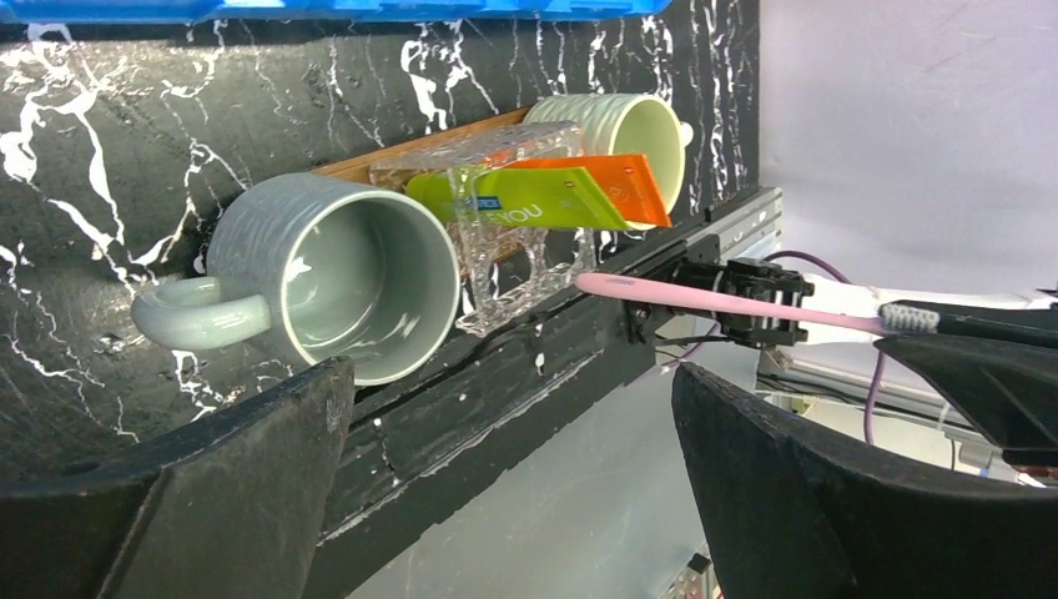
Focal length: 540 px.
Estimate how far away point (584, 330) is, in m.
0.541
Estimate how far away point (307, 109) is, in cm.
31.7
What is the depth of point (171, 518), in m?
0.072
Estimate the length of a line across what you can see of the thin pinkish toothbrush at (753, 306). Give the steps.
True span ≈ 16.1 cm
Edge pixels: (575, 281), (883, 325)
Span in pixels = √((883 − 575)² + (325 − 281)²) = 311 px
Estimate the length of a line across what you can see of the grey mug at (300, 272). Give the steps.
True span ≈ 8.6 cm
Edge pixels: (284, 360), (319, 176)
Span in pixels = √((319 − 284)² + (360 − 176)²) = 187 px
